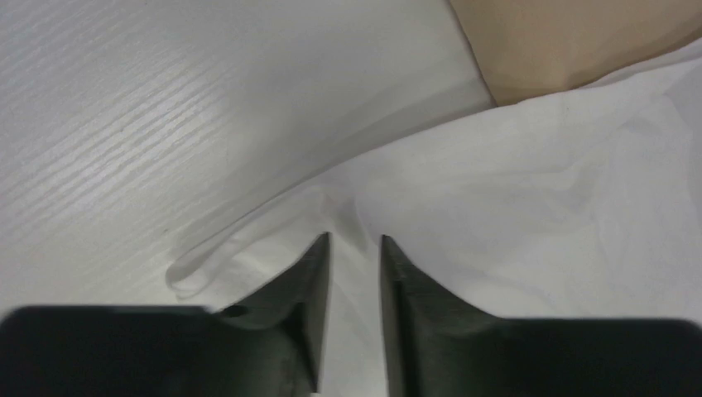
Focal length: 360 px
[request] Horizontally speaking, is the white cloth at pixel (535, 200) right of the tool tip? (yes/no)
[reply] yes
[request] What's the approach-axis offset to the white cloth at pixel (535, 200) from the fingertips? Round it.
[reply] 7 centimetres
